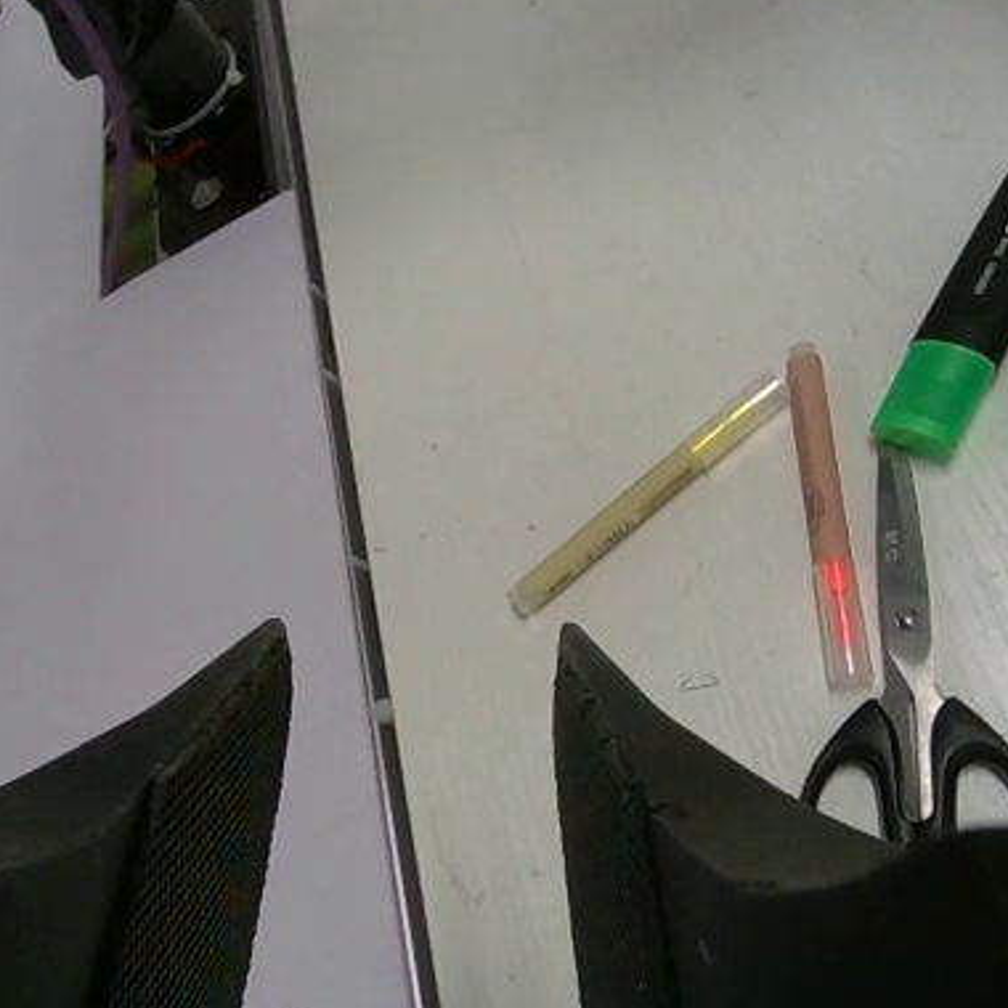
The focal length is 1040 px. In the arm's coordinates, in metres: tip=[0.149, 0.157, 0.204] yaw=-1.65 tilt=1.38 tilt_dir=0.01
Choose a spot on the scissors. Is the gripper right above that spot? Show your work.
Scissors: at (913, 738)
Going straight down, the gripper lands at: (721, 863)
Offset right in the picture: about 0.059 m
Offset up in the picture: about 0.030 m
Picture right, in the arm's axes = (cos(yaw), sin(yaw)) = (cos(-1.65), sin(-1.65)) = (-0.079, -0.997)
Picture up, in the arm's axes = (-sin(yaw), cos(yaw)) = (0.997, -0.079)
Move = offset right * picture right + offset up * picture up = 0.059 * (-0.079, -0.997) + 0.030 * (0.997, -0.079) = (0.025, -0.061) m
Target = tip + move = (0.149, 0.157) + (0.025, -0.061) = (0.174, 0.096) m
Length of the move = sqrt(0.025^2 + (-0.061)^2) = 0.066 m
Lined up (within 0.02 m)? 0.066 >= 0.02, so no
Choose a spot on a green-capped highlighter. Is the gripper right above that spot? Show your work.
Green-capped highlighter: at (948, 372)
Going straight down, the gripper lands at: (721, 863)
Offset right in the picture: about 0.089 m
Offset up in the picture: about 0.139 m
Picture right, in the arm's axes = (cos(yaw), sin(yaw)) = (cos(-1.65), sin(-1.65)) = (-0.079, -0.997)
Picture up, in the arm's axes = (-sin(yaw), cos(yaw)) = (0.997, -0.079)
Move = offset right * picture right + offset up * picture up = 0.089 * (-0.079, -0.997) + 0.139 * (0.997, -0.079) = (0.132, -0.100) m
Target = tip + move = (0.149, 0.157) + (0.132, -0.100) = (0.281, 0.057) m
Length of the move = sqrt(0.132^2 + (-0.100)^2) = 0.166 m
Lined up (within 0.02 m)? 0.166 >= 0.02, so no
